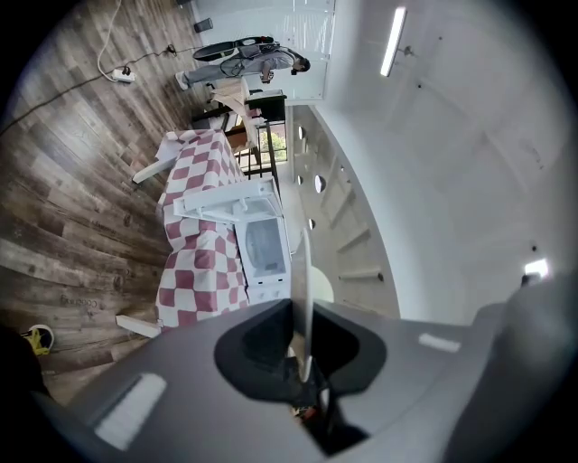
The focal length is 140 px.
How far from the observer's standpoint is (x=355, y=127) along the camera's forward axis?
2.442m

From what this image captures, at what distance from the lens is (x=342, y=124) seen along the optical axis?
8.100 feet

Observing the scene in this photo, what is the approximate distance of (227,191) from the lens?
267mm

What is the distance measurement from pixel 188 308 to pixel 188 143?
2.716 ft

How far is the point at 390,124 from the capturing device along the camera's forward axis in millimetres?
2303

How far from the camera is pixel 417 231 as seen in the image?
1.644 metres

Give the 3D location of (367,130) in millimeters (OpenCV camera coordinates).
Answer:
(1715, -2263, 2418)

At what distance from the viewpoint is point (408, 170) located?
2021 millimetres

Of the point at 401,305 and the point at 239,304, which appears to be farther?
the point at 401,305

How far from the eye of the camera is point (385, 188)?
188.0cm

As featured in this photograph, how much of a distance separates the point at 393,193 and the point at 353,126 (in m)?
1.876

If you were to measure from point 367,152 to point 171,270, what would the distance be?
304.0 centimetres

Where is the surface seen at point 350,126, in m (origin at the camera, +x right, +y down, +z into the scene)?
(1.343, -2.353, 2.460)

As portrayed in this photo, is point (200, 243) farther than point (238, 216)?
No

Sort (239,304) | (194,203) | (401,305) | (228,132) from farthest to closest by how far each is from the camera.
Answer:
(228,132) > (401,305) > (239,304) > (194,203)

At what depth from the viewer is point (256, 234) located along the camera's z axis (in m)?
0.699

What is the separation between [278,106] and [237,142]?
78.5 cm

